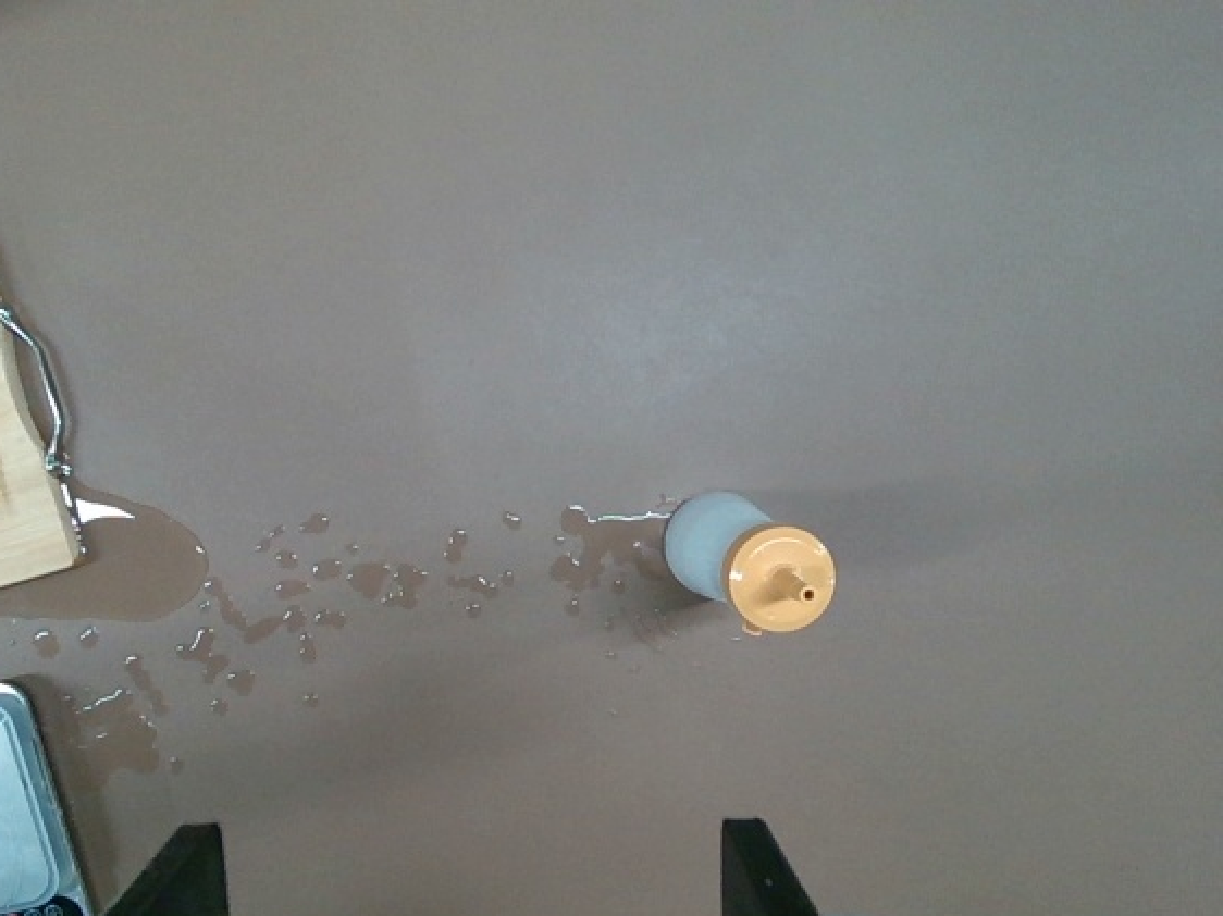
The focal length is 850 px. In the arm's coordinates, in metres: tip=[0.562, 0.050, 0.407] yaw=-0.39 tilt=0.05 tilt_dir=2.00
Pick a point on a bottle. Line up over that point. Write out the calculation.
Bottle: at (727, 553)
Going straight down, the gripper lands at: (530, 561)
Gap right in the picture ≈ 0.105 m
Gap up in the picture ≈ 0.021 m
Picture right, in the arm's axes = (cos(yaw), sin(yaw)) = (cos(-0.39), sin(-0.39)) = (0.925, -0.380)
Picture up, in the arm's axes = (-sin(yaw), cos(yaw)) = (0.380, 0.925)
Move = gap right × picture right + gap up × picture up = 0.105 × (0.925, -0.380) + 0.021 × (0.380, 0.925) = (0.105, -0.020) m
Target = tip + move = (0.562, 0.050) + (0.105, -0.020) = (0.667, 0.030) m
Distance to move = √(0.105² + (-0.020)²) = 0.107 m
Already lined up (within 0.02 m)? 0.107 ≥ 0.02, so no
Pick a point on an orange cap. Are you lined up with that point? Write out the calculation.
Orange cap: at (780, 571)
Going straight down, the gripper lands at: (530, 561)
Gap right in the picture ≈ 0.127 m
Gap up in the picture ≈ 0.014 m
Picture right, in the arm's axes = (cos(yaw), sin(yaw)) = (cos(-0.39), sin(-0.39)) = (0.925, -0.380)
Picture up, in the arm's axes = (-sin(yaw), cos(yaw)) = (0.380, 0.925)
Move = gap right × picture right + gap up × picture up = 0.127 × (0.925, -0.380) + 0.014 × (0.380, 0.925) = (0.123, -0.035) m
Target = tip + move = (0.562, 0.050) + (0.123, -0.035) = (0.685, 0.015) m
Distance to move = √(0.123² + (-0.035)²) = 0.128 m
Lined up (within 0.02 m)? 0.128 ≥ 0.02, so no
